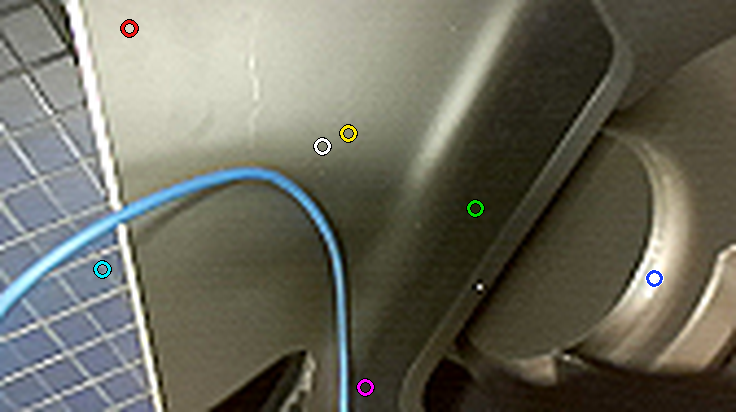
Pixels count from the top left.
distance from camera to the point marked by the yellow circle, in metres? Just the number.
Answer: 0.168
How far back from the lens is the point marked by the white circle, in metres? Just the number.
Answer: 0.167
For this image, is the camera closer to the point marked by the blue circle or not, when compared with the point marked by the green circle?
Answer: Yes.
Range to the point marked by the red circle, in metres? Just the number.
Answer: 0.141
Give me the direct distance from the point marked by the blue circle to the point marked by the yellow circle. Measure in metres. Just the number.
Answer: 0.118
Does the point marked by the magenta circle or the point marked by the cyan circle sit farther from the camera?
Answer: point marked by the cyan circle
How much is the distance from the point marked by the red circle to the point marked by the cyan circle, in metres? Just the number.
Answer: 0.442
